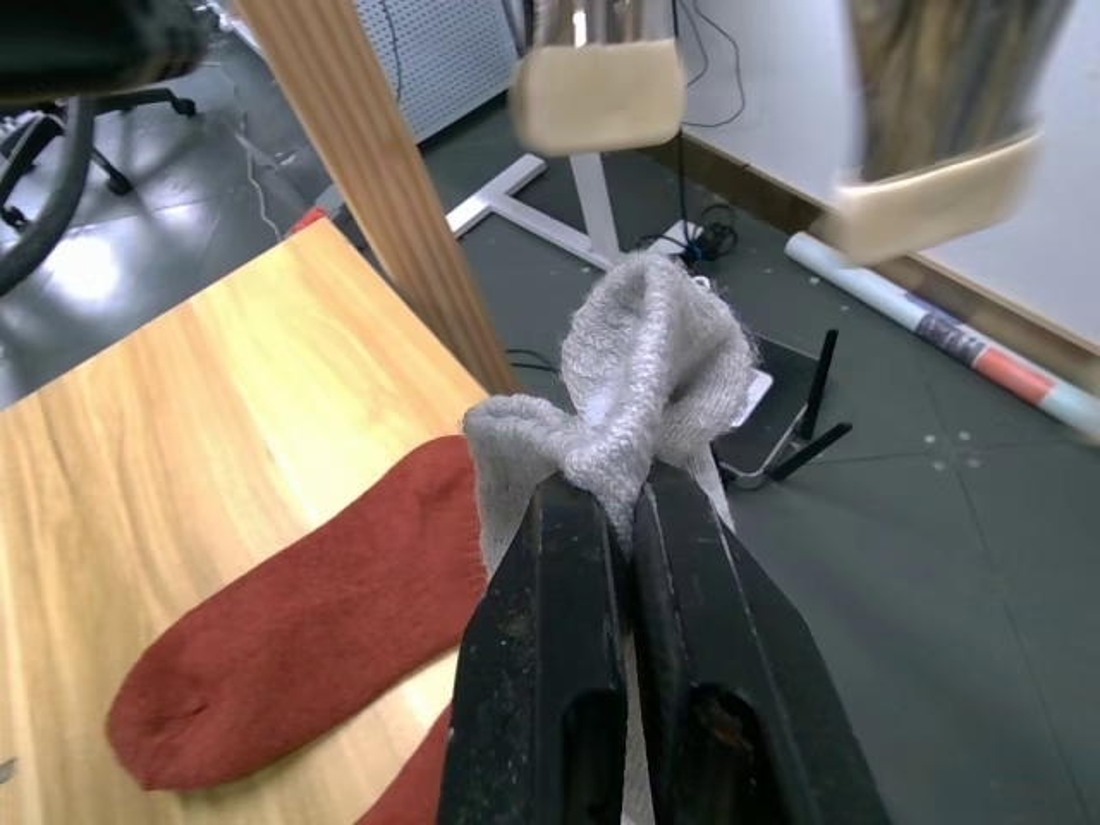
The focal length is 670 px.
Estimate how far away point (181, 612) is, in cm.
30.0
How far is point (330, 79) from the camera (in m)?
0.32
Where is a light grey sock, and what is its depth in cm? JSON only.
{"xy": [645, 370], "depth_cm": 9.3}
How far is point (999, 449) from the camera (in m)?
0.88
